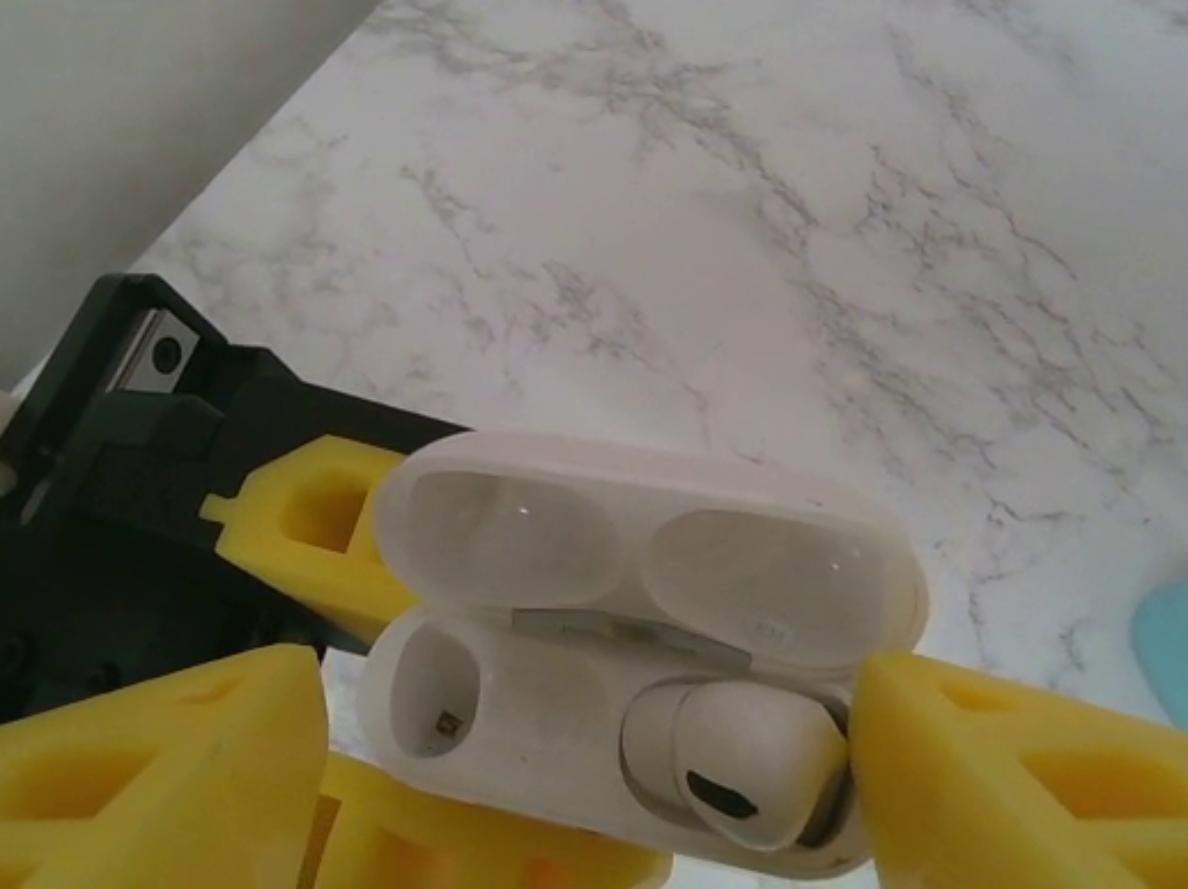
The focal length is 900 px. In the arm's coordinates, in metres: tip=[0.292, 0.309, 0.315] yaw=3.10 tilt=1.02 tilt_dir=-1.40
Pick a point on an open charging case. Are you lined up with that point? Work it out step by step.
Open charging case: at (642, 580)
Spot straight below the gripper: (615, 688)
Gap right in the picture ≈ 0.006 m
Gap up in the picture ≈ 0.009 m
Picture right, in the arm's axes = (cos(yaw), sin(yaw)) = (cos(3.10), sin(3.10)) = (-0.999, 0.042)
Picture up, in the arm's axes = (-sin(yaw), cos(yaw)) = (-0.042, -0.999)
Move = gap right · picture right + gap up · picture up = 0.006 · (-0.999, 0.042) + 0.009 · (-0.042, -0.999) = (-0.006, -0.009) m
Goal = tip + move = (0.292, 0.309) + (-0.006, -0.009) = (0.286, 0.300) m
Length of the move = √((-0.006)² + (-0.009)²) = 0.011 m
Lined up (within 0.02 m)? 0.011 < 0.02, so yes
